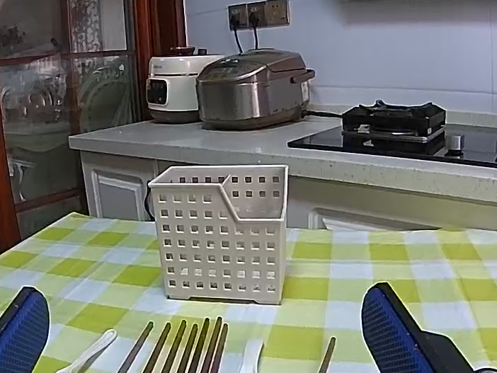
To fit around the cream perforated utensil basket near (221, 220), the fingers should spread 6 inches.
